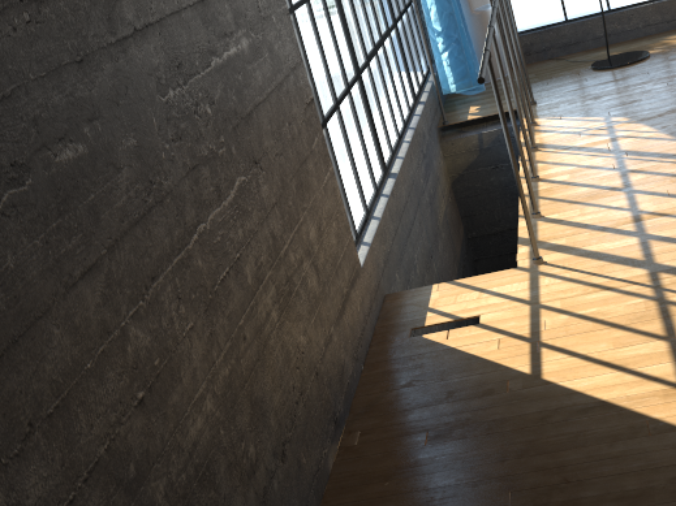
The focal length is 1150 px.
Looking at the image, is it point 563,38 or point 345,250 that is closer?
point 345,250

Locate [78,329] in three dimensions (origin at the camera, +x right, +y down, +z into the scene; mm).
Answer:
(-436, 128, 1968)

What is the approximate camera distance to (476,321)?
6826 millimetres

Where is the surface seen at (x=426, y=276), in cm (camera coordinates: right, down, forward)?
(42, 11, 547)

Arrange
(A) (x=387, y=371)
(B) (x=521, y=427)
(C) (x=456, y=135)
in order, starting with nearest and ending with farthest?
(B) (x=521, y=427) < (A) (x=387, y=371) < (C) (x=456, y=135)

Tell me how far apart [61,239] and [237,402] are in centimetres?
80

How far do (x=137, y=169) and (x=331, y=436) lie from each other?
127 cm

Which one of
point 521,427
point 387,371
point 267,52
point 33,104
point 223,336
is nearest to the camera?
point 33,104

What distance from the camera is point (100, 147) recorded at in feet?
7.19

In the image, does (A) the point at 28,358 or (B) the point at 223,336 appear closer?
(A) the point at 28,358

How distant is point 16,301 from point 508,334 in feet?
7.41

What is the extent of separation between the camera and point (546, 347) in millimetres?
3606

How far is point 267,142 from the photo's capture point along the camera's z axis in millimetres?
3302

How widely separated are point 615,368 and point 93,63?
1.84 metres

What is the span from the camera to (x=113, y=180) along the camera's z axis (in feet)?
7.29

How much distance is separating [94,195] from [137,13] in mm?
570

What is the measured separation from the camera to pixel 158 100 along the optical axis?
2529 millimetres

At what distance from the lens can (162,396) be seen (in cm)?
225

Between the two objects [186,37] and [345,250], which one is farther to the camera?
[345,250]

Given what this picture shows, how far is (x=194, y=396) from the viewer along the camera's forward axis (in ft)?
7.89

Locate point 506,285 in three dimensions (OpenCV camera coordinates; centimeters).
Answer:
(61, 12, 420)

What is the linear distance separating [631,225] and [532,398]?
1.35 metres

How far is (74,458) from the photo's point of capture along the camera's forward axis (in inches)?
73.8
